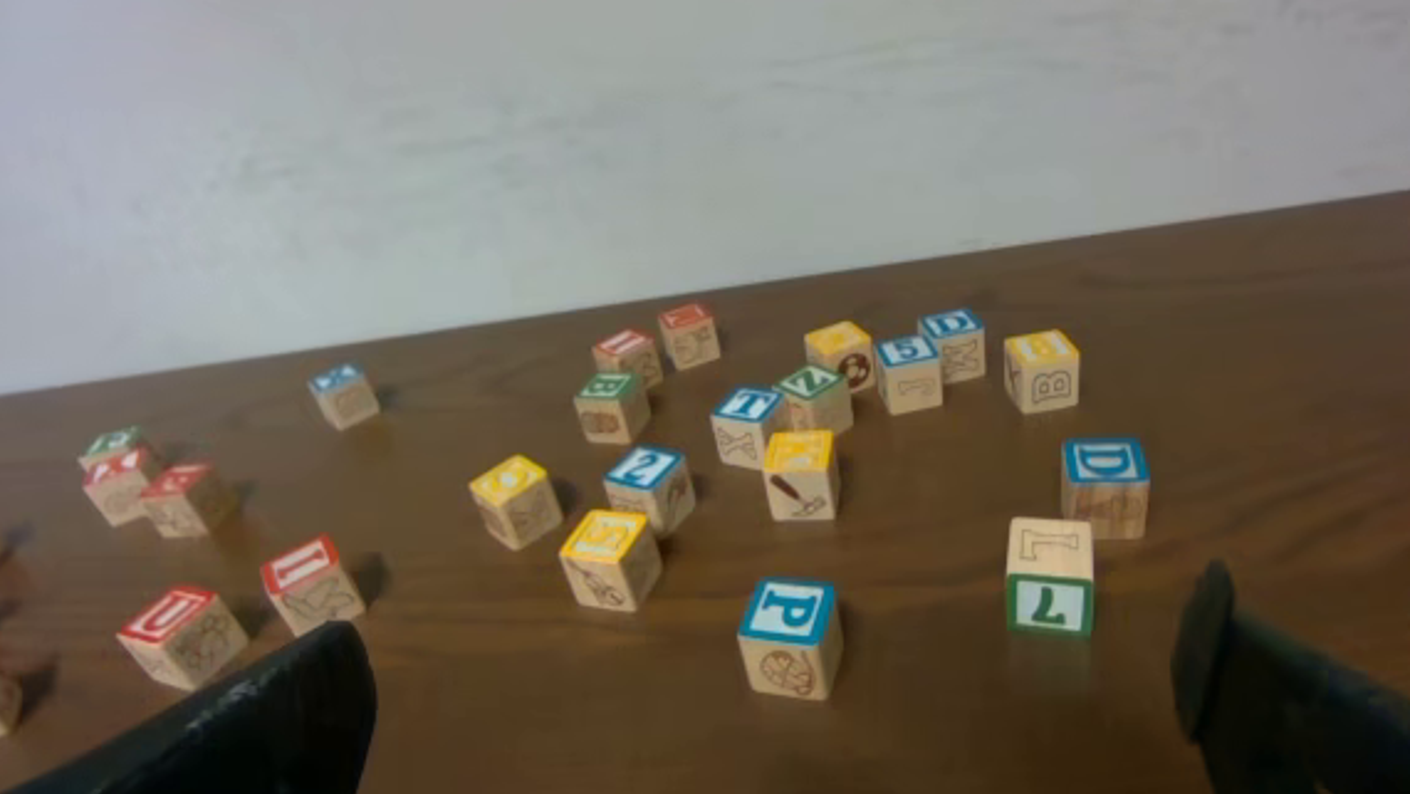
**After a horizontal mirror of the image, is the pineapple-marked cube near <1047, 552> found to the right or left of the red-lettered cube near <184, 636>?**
Left.

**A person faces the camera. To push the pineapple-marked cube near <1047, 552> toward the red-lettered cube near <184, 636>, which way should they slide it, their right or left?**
Right.

